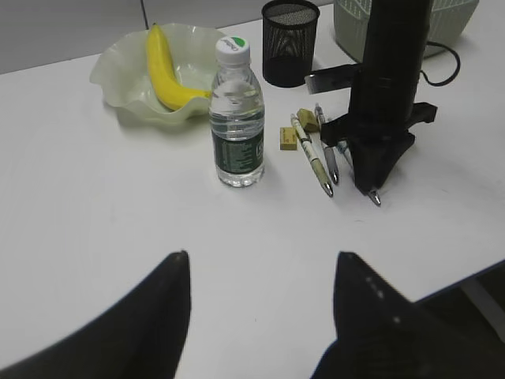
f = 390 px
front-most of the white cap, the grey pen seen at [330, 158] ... white cap
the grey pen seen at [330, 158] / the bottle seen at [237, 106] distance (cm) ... 15.6
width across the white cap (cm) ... 2.9
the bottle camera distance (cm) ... 37.1
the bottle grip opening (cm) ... 5.5
